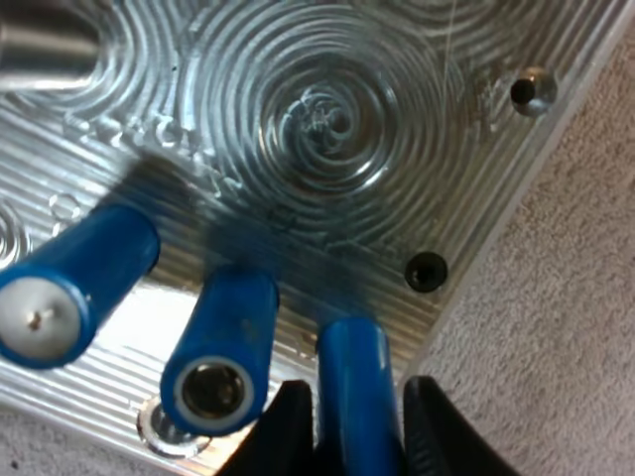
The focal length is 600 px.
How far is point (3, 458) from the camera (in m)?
0.212
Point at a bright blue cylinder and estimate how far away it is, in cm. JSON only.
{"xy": [354, 367], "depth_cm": 12.4}
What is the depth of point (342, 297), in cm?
14.5
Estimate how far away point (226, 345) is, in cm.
10.3
